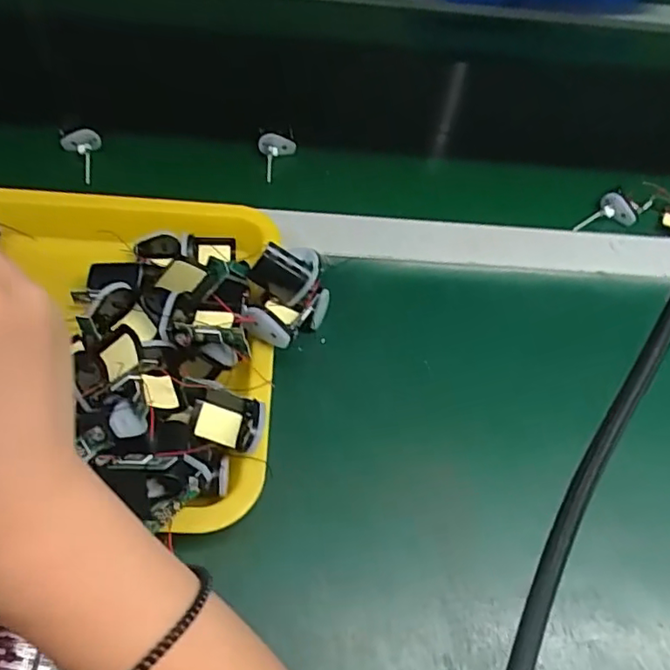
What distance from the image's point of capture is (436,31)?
2.535 feet

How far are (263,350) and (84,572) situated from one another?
0.743ft

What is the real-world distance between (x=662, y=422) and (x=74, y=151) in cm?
59.9

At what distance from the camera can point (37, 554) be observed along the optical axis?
17.8 centimetres

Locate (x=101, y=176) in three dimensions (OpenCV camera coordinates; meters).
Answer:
(-0.226, -0.153, 0.569)

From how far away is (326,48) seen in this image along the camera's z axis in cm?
76.7

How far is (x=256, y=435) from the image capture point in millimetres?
343

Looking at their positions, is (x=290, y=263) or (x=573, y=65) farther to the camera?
(x=573, y=65)

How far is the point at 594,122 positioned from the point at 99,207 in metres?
0.837

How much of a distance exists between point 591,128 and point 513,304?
2.147 feet

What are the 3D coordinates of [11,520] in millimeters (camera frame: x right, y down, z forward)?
(-95, 55, 173)

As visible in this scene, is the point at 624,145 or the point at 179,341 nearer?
the point at 179,341

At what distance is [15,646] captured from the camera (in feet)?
0.991

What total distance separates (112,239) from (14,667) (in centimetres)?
29.8

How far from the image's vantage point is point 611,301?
48.9 cm

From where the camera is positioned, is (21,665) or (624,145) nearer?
(21,665)

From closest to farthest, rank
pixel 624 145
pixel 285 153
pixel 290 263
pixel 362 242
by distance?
pixel 290 263 < pixel 362 242 < pixel 285 153 < pixel 624 145

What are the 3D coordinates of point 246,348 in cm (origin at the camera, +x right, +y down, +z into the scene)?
(-5.4, 0.8, 36.0)

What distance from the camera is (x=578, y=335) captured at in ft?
1.619

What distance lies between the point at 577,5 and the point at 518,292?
0.486m

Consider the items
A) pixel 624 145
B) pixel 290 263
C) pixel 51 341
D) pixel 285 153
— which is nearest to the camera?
pixel 51 341

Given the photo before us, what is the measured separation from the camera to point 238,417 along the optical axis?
36.3 cm

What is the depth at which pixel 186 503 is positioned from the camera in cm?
33.5
